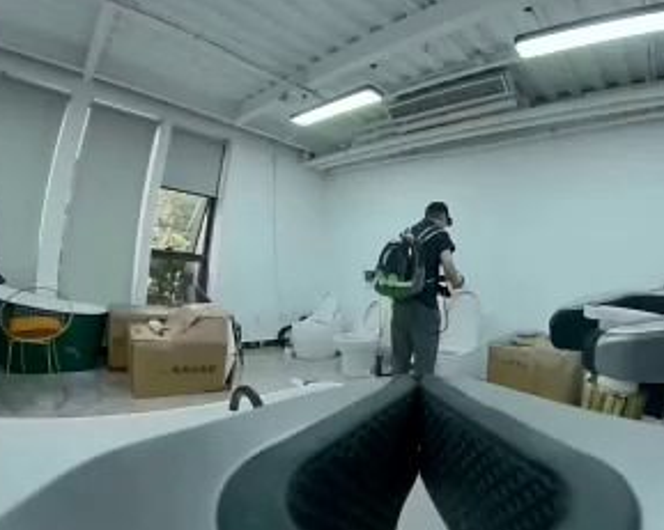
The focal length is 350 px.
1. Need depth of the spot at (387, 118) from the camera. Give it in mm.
3797 millimetres
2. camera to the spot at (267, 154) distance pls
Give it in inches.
183.8 inches
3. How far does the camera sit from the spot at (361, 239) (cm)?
459.5 centimetres
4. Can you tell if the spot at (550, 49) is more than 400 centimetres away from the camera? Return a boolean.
False
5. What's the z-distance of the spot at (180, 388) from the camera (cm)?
288.2 centimetres
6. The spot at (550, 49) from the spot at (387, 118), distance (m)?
2.361 metres
